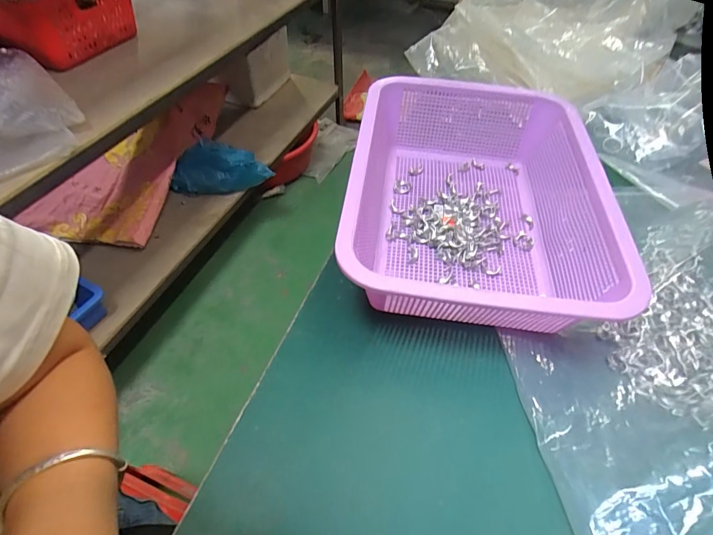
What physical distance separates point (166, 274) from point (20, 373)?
32.61 inches

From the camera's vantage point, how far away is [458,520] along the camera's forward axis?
0.846 feet

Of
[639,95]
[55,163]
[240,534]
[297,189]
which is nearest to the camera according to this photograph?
[240,534]

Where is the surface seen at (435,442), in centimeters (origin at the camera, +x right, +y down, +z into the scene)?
(5.6, 12.5, 28.6)

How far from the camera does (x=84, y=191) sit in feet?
3.755

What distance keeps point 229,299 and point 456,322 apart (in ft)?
3.226

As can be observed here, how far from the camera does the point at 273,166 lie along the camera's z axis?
1.290m

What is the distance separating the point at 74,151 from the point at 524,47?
0.724 meters

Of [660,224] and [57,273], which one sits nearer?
[57,273]

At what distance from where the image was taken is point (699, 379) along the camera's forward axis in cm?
31.1

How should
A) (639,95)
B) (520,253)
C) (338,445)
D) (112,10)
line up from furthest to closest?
(112,10) > (639,95) > (520,253) > (338,445)

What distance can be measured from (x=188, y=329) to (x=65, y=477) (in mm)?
941

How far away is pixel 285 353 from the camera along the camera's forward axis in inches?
12.77

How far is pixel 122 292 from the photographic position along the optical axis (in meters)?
0.956

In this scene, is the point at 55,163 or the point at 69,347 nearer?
the point at 69,347

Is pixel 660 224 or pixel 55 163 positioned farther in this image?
pixel 55 163

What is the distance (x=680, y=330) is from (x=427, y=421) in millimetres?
220

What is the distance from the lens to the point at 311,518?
253 mm

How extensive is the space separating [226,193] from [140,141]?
289 millimetres

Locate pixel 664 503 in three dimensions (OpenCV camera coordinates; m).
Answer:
(0.177, 0.136, 0.231)

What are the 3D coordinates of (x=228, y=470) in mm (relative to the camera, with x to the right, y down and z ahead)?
(-85, 135, 267)

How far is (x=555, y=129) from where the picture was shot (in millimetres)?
434

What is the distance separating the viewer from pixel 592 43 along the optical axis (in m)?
0.642
